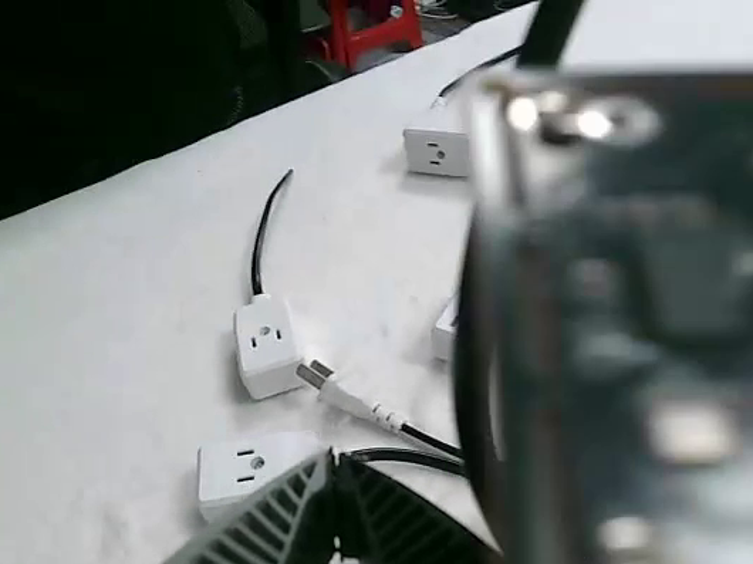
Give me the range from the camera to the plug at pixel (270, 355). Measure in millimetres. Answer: It's roughly 295 mm from the lens.
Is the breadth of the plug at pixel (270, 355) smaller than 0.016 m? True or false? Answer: False.
